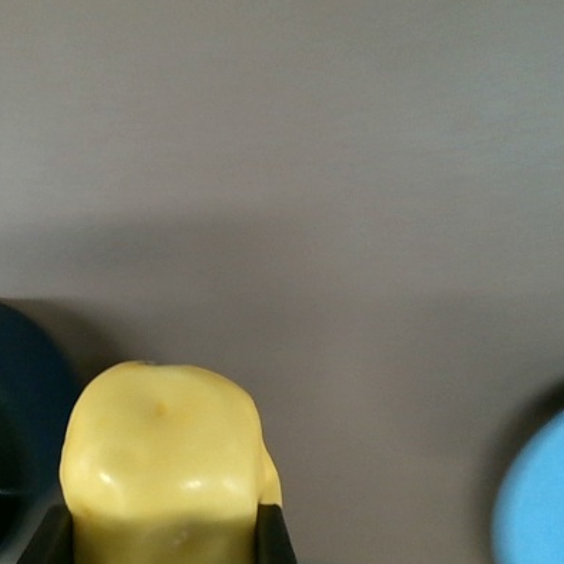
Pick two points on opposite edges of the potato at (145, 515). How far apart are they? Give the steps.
Physical size ≈ 5.0 cm
Edge pixels: (71, 515), (257, 515)
Size in pixels = 257 − 71 = 186 px
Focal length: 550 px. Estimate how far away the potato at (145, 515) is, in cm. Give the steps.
Distance from the camera = focal length × physical size / size in pixels = 550 × 5.0 / 186 = 14.8 cm
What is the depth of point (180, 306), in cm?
35.0
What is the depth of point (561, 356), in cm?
30.4
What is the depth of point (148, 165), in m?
0.33
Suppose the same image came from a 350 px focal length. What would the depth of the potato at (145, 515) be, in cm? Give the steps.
Distance from the camera = focal length × physical size / size in pixels = 350 × 5.0 / 186 = 9.4 cm
